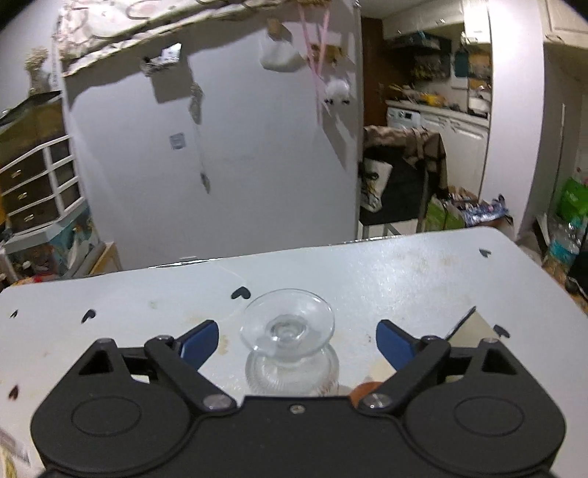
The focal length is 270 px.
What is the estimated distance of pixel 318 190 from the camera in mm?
1031

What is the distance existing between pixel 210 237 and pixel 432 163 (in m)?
1.02

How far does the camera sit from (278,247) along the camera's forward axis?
1141mm

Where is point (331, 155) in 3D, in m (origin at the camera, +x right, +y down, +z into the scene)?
(0.115, -0.370, 0.963)

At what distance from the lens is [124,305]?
344 millimetres

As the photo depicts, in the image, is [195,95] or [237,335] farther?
[195,95]

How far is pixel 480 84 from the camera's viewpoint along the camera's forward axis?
1.48m

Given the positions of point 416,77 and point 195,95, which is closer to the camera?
point 195,95

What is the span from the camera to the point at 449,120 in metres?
1.70

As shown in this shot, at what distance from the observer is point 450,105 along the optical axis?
6.759 ft

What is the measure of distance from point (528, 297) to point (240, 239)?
99.4 cm

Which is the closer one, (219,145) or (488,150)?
(219,145)

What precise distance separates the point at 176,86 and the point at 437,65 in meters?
2.69

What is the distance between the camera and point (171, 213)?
3.240 feet

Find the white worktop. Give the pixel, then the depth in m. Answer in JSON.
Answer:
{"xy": [404, 272], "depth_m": 0.381}

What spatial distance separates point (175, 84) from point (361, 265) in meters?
0.85

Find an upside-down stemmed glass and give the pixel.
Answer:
[289, 347]

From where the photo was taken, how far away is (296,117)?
86.7 cm

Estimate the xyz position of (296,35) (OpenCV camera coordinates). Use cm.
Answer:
(-1.4, -73.2, 69.2)
